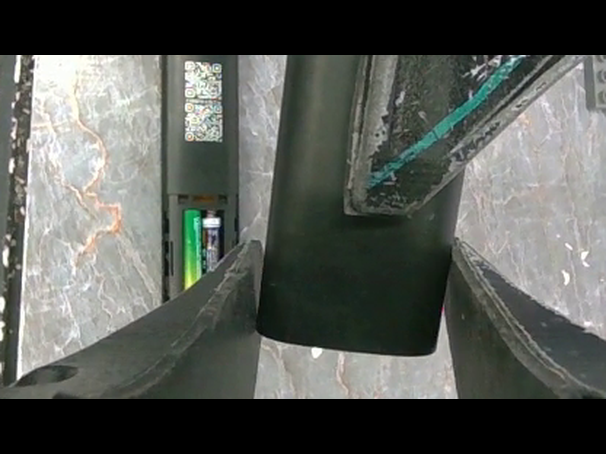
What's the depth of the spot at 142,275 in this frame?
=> 32.4 cm.
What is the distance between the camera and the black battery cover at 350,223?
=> 12.8 cm.
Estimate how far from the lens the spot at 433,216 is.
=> 12.8 cm.
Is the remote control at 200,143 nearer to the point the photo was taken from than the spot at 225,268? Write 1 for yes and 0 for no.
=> 0
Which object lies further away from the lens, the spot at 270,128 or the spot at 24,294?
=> The spot at 270,128.
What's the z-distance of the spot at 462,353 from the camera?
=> 11.9 cm.
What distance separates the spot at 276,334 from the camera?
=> 13.5 cm.
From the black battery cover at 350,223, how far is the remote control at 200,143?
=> 20.6 cm.
